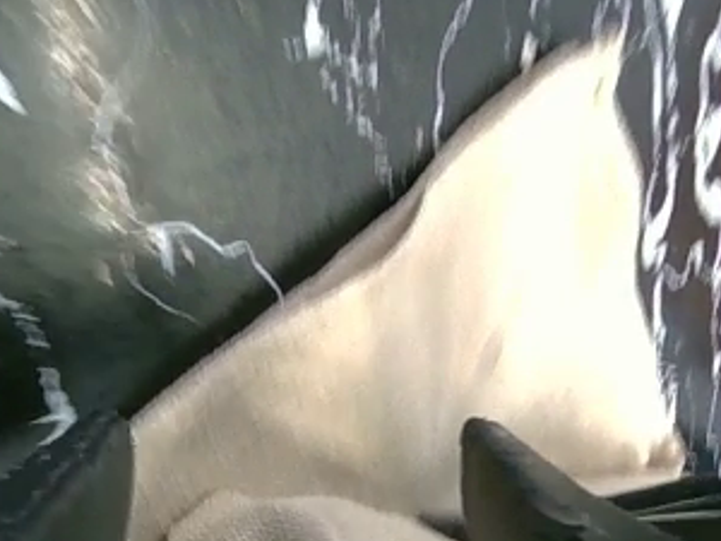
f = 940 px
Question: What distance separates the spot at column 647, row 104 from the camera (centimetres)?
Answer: Depth: 29.3 cm.

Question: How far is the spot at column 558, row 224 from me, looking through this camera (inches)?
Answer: 10.3 in, roughly.

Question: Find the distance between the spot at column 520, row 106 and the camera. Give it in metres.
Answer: The spot at column 520, row 106 sits about 0.235 m away.

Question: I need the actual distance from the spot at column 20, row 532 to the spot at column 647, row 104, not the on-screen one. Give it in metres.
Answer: That's roughly 0.247 m.

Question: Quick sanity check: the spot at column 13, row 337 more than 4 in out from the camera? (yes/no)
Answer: Yes.

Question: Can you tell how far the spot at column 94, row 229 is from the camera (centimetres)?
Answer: Somewhere near 15.3 cm.

